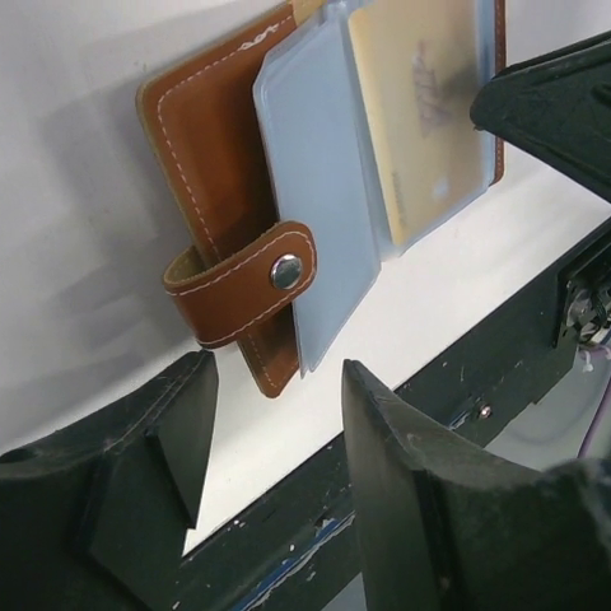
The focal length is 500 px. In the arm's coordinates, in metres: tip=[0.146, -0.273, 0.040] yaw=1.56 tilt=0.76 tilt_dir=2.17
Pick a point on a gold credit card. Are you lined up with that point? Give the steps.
Gold credit card: pixel (415, 45)
Going straight down, the gripper lands at: (260, 357)
Gap right in the picture ≈ 0.074 m
Gap up in the picture ≈ 0.087 m
Picture right, in the arm's axes = (cos(yaw), sin(yaw)) = (cos(1.56), sin(1.56)) = (0.011, 1.000)
Picture up, in the arm's axes = (-sin(yaw), cos(yaw)) = (-1.000, 0.011)
Move = gap right · picture right + gap up · picture up = 0.074 · (0.011, 1.000) + 0.087 · (-1.000, 0.011) = (-0.086, 0.075) m
New position = tip + move = (0.146, -0.273) + (-0.086, 0.075) = (0.060, -0.198) m
Distance to move = √((-0.086)² + 0.075²) = 0.114 m
Lined up (within 0.02 m)? 0.114 ≥ 0.02, so no
